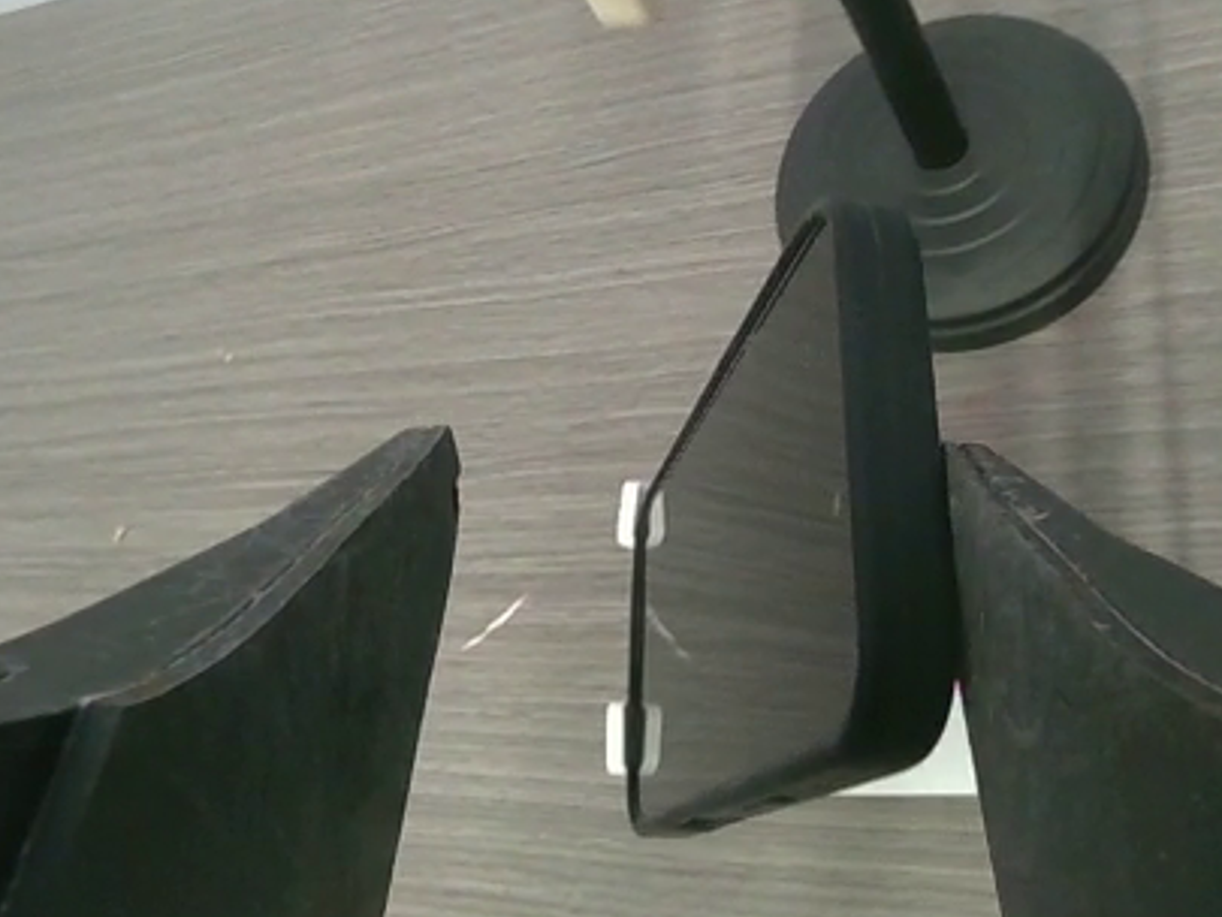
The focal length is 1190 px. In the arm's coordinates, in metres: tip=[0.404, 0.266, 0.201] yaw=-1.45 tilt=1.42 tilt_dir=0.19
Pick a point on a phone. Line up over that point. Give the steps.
Phone: pixel (798, 613)
Going straight down, the gripper lands at: (759, 537)
Gap right in the image ≈ 0.008 m
Gap up in the image ≈ -0.014 m
Image right, in the arm's axes = (cos(yaw), sin(yaw)) = (cos(-1.45), sin(-1.45)) = (0.121, -0.993)
Image up, in the arm's axes = (-sin(yaw), cos(yaw)) = (0.993, 0.121)
Move = gap right × image right + gap up × image up = 0.008 × (0.121, -0.993) + (-0.014) × (0.993, 0.121) = (-0.013, -0.010) m
New position = tip + move = (0.404, 0.266) + (-0.013, -0.010) = (0.391, 0.256) m
Length of the move = √((-0.013)² + (-0.010)²) = 0.016 m
Lined up before moving (within 0.02 m)? 0.016 < 0.02, so yes
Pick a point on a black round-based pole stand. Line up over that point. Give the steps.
Black round-based pole stand: pixel (1024, 227)
Going straight down, the gripper lands at: (759, 537)
Gap right in the image ≈ 0.028 m
Gap up in the image ≈ 0.133 m
Image right, in the arm's axes = (cos(yaw), sin(yaw)) = (cos(-1.45), sin(-1.45)) = (0.121, -0.993)
Image up, in the arm's axes = (-sin(yaw), cos(yaw)) = (0.993, 0.121)
Move = gap right × image right + gap up × image up = 0.028 × (0.121, -0.993) + 0.133 × (0.993, 0.121) = (0.135, -0.012) m
New position = tip + move = (0.404, 0.266) + (0.135, -0.012) = (0.539, 0.254) m
Length of the move = √(0.135² + (-0.012)²) = 0.136 m
Lined up before moving (within 0.02 m)? 0.136 ≥ 0.02, so no
